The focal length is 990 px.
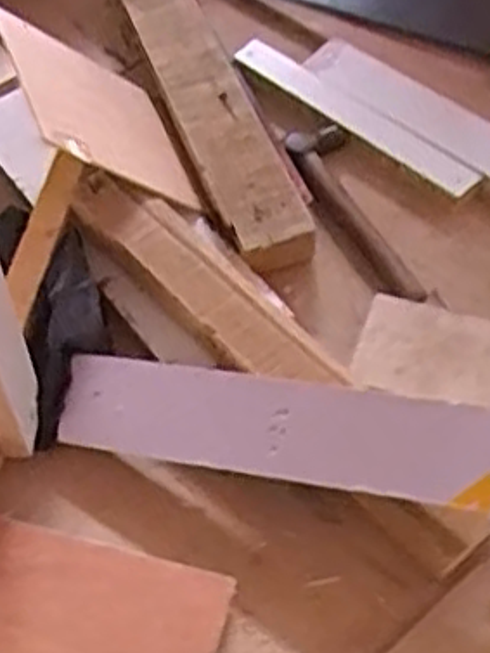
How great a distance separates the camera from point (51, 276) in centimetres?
68.2

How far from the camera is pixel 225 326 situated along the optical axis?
0.668 m

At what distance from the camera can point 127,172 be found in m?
0.720

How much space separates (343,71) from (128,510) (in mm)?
439

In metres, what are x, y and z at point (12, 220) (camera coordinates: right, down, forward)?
(-0.174, -0.079, 0.743)

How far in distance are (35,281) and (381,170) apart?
295 millimetres

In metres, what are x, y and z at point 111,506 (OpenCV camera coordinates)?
(-0.089, 0.120, 0.651)

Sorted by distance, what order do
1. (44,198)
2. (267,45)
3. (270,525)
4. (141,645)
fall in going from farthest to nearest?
1. (267,45)
2. (44,198)
3. (270,525)
4. (141,645)

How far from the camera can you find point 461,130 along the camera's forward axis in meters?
0.818

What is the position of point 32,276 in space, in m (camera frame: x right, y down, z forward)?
(-0.152, -0.036, 0.707)

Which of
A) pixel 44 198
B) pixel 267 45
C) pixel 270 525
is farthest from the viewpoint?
pixel 267 45

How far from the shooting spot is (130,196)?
0.723 metres

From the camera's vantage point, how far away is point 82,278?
68.1 centimetres

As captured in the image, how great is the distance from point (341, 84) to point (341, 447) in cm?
39.9

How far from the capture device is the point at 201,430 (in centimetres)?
63.6

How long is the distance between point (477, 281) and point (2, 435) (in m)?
0.369

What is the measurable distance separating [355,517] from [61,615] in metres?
0.192

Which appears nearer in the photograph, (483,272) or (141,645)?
(141,645)

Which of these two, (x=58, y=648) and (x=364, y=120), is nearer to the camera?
(x=58, y=648)

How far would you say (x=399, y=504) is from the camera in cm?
61.0

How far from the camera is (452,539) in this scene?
1.959 ft

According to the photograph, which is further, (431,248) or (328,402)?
(431,248)

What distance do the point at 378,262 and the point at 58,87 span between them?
0.268m
